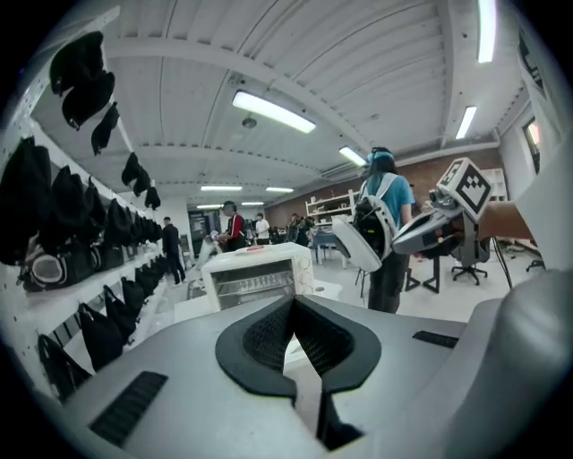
From where the camera stands, is the spot at pixel <310, 155> or the spot at pixel <298, 285> closer?
Answer:
the spot at pixel <298, 285>
How much extra depth does the spot at pixel <292, 143> have over the spot at pixel <302, 120>? I need it in meters.
Answer:
about 1.17 m
Looking at this photo, what's the depth of the spot at pixel <199, 182>? I need it in meters.
Answer:
about 3.77 m
Please identify which of the spot at pixel <293, 256> and the spot at pixel <309, 154> is nearest the camera.
Answer:
the spot at pixel <293, 256>
how far apart the spot at pixel <298, 285> and the spot at pixel <302, 120>
I need it in meters.
Answer:
about 1.99 m
